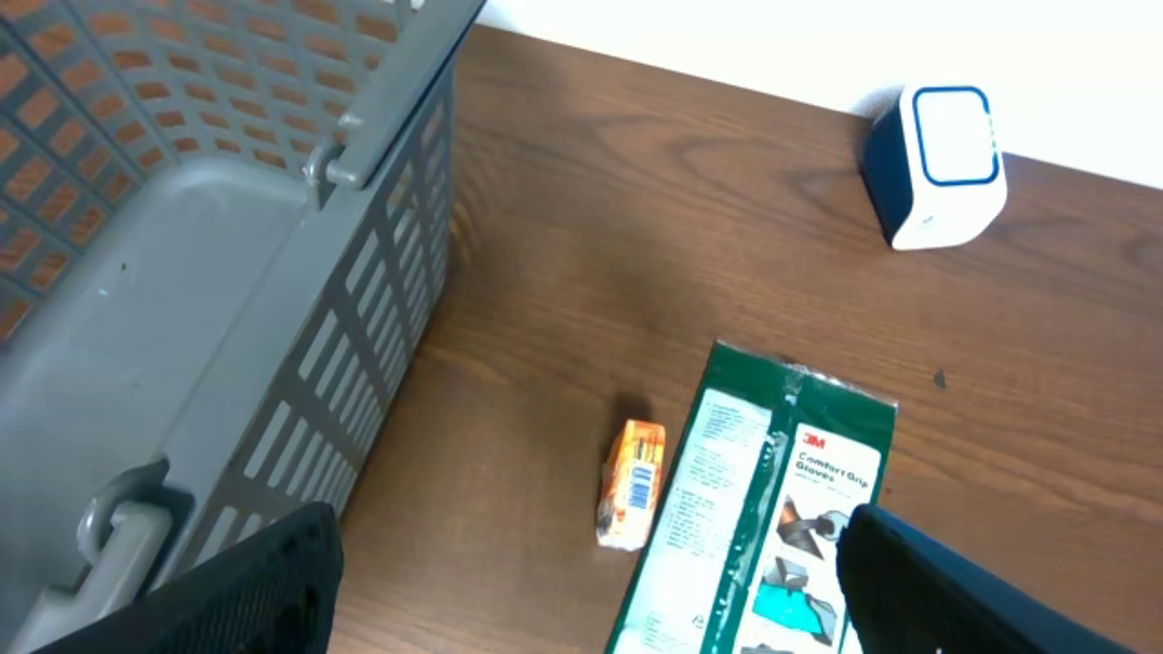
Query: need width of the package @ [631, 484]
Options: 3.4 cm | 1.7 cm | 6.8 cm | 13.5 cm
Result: 3.4 cm
